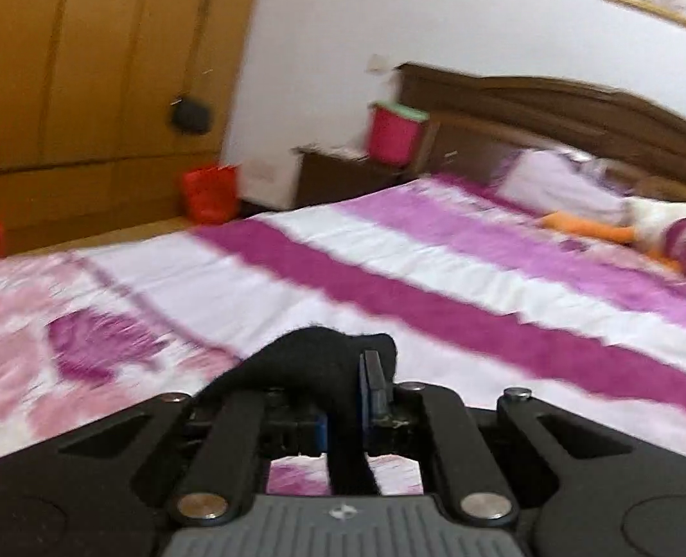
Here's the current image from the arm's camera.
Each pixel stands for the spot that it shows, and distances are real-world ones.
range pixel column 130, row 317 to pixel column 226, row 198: 2.16 meters.
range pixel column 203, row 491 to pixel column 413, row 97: 2.23 meters.
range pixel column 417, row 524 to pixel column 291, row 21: 2.61 meters.
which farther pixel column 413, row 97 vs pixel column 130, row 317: Pixel column 413, row 97.
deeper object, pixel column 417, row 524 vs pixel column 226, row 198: Pixel column 226, row 198.
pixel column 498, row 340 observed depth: 0.59 meters.
